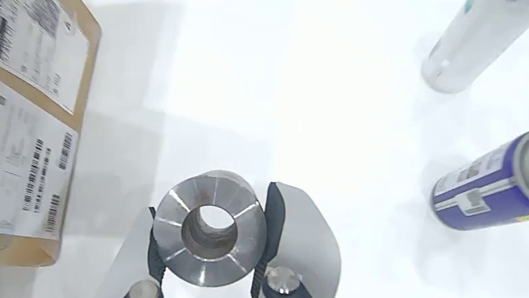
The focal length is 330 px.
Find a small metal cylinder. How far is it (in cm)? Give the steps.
Location: (207, 255)
Opposite edges: (193, 177), (227, 284)
Span in pixels = √((227 − 193)² + (284 − 177)²) = 112 px
Actual span ≈ 3.6 cm
Depth = focal length × actual span / span in pixels = 330 × 3.6 / 112 = 10.6 cm
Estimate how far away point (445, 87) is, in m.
0.241
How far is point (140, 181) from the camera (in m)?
0.281
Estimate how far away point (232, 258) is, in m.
0.104
